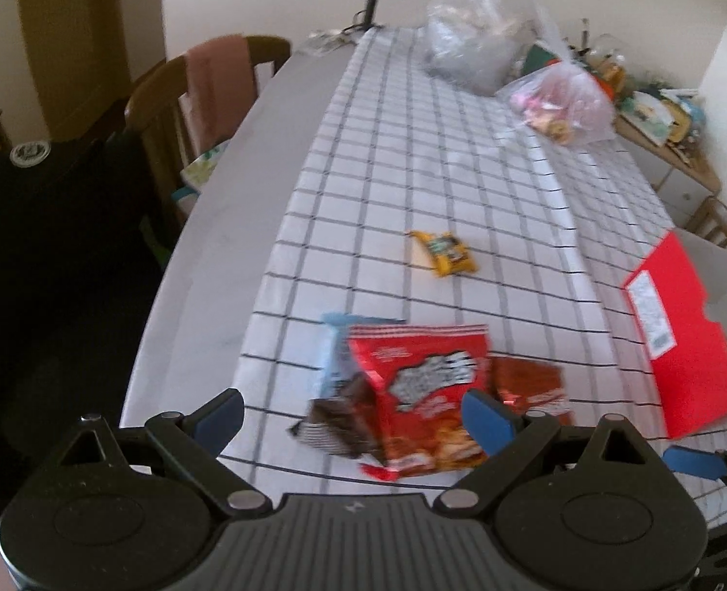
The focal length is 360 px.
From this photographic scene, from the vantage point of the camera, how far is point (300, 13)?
77.6 cm

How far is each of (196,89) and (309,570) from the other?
30.48 inches

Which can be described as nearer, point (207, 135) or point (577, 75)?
point (577, 75)

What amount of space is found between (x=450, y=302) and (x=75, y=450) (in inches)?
11.38

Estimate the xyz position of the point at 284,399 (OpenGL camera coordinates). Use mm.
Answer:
(-54, -71, -239)

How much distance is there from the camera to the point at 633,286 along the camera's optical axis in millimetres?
347

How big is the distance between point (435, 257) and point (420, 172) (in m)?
0.15

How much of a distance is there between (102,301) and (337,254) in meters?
0.39

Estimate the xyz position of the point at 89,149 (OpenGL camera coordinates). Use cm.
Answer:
(-44.7, 24.6, -43.5)

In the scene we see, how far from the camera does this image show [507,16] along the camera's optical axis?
517mm

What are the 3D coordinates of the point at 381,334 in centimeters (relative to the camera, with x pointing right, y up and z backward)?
(1.2, -2.6, -24.1)

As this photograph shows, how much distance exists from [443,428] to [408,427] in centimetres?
2.3

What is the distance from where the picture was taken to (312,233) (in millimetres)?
330

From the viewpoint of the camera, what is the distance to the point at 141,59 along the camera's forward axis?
179.0 centimetres

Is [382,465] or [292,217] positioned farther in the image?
[292,217]

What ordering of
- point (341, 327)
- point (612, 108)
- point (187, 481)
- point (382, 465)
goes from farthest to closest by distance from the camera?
point (612, 108)
point (341, 327)
point (382, 465)
point (187, 481)

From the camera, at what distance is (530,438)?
0.257 ft

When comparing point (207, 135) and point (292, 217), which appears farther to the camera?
point (207, 135)

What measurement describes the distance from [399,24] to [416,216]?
2.632ft

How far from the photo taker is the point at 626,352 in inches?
12.21

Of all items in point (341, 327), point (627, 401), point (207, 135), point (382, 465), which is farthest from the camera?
point (207, 135)

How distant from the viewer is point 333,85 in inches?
21.22

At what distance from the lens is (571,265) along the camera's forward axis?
0.36 metres
